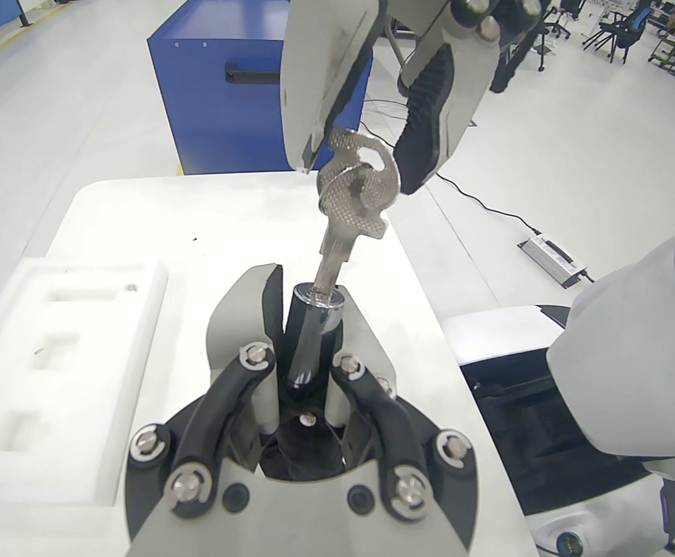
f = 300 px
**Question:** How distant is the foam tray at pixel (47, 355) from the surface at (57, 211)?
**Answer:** About 143.8 cm

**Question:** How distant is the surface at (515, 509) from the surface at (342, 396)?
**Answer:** About 35.4 cm

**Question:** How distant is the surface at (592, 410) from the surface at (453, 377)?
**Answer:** About 15.0 cm

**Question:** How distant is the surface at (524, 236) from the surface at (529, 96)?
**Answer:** About 221.6 cm

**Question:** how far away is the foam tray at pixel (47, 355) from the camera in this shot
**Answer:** About 29.3 cm

